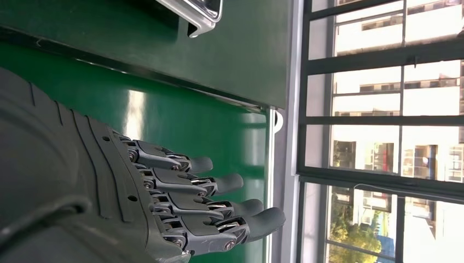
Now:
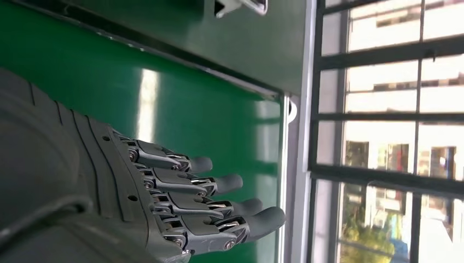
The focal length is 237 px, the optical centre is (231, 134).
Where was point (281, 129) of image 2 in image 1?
[267, 138]
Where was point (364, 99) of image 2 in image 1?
[351, 102]
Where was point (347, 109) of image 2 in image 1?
[334, 112]
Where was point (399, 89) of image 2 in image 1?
[384, 90]
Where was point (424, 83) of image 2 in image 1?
[407, 84]
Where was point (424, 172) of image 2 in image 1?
[408, 170]
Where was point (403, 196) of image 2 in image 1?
[389, 195]
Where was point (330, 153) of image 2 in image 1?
[318, 155]
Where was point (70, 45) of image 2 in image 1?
[45, 74]
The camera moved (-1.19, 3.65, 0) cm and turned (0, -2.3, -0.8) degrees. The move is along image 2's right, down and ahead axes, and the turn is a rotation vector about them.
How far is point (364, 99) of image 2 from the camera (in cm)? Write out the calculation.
Match in image 1: (351, 102)
Lens distortion: small
With the camera's turn undone = (351, 102) rotated by (0, 2.3, 0.8) degrees = (364, 103)
Parallax in y = 103 - 99 = 4 px, too small to triangulate
Depth by eye ≈ 238.3 cm
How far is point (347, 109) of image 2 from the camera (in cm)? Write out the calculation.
Match in image 1: (334, 112)
Lens distortion: small
With the camera's turn undone = (334, 112) rotated by (0, 2.3, 0.8) degrees = (346, 113)
Parallax in y = 113 - 109 = 4 px, too small to triangulate
Depth by eye ≈ 247.2 cm
